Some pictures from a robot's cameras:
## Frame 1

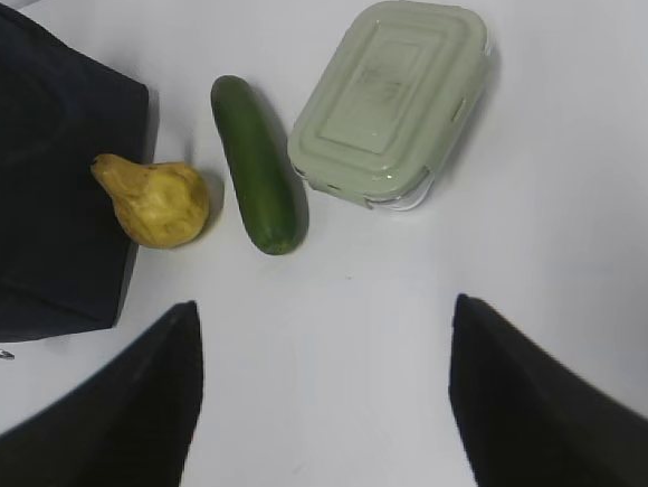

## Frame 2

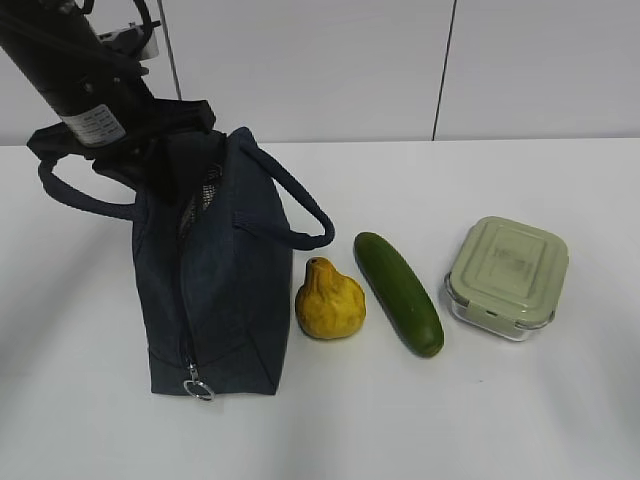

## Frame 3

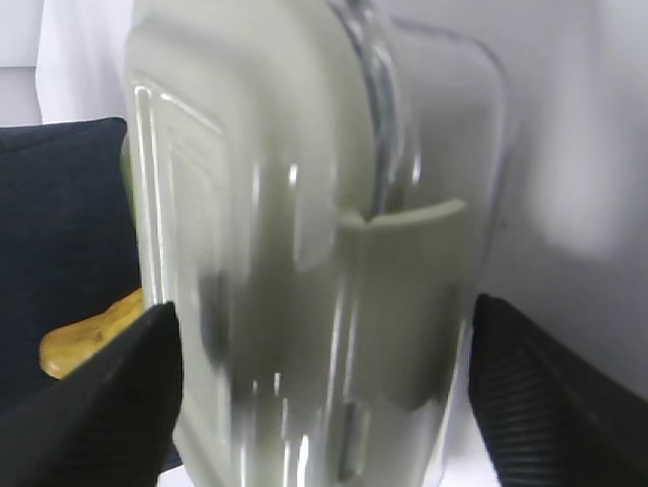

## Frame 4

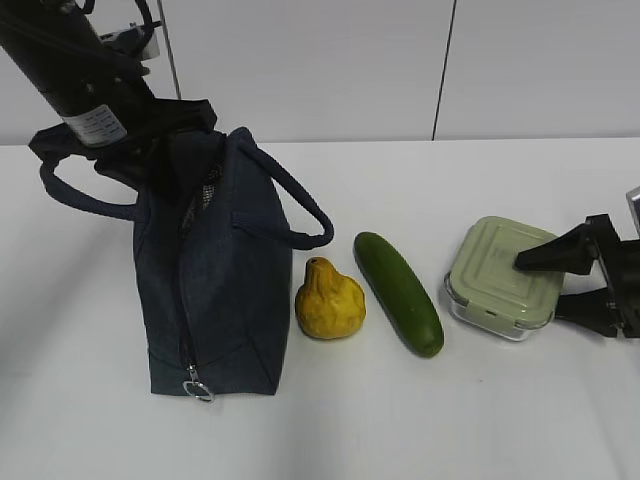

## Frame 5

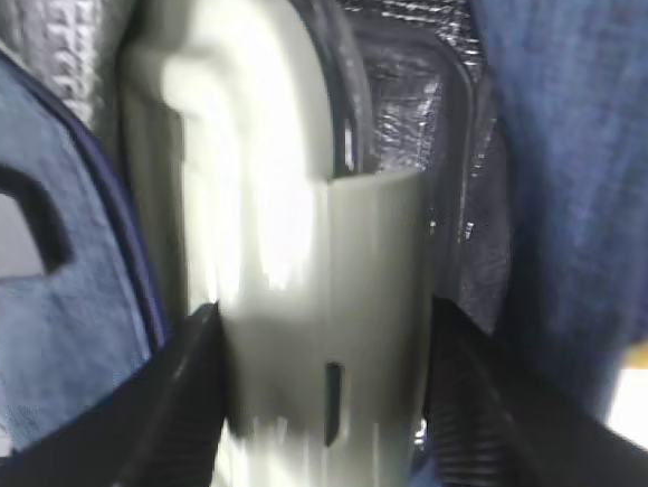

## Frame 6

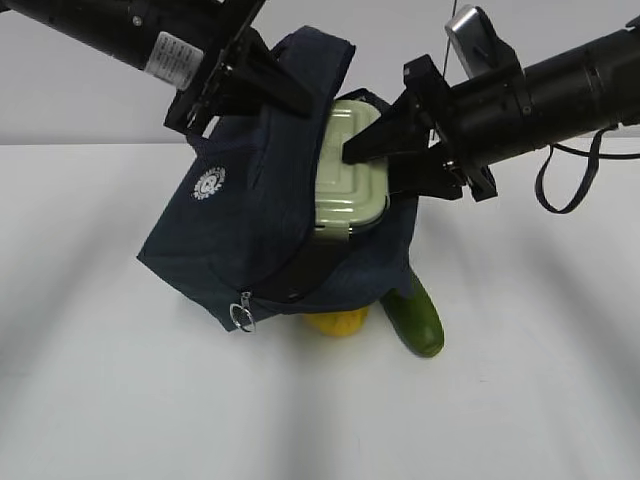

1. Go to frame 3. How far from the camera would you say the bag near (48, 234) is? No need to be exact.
33 cm.
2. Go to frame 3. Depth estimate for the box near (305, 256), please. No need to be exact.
9 cm.
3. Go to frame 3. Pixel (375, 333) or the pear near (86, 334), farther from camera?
The pear near (86, 334).
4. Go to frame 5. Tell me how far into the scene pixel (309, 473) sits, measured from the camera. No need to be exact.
10 cm.
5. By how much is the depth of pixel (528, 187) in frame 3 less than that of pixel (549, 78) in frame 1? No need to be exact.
25 cm.
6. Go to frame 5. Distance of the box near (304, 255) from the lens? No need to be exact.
9 cm.
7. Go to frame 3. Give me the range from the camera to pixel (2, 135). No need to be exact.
35 cm.
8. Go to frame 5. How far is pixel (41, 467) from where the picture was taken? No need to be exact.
7 cm.
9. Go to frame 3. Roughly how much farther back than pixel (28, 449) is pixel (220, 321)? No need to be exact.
4 cm.
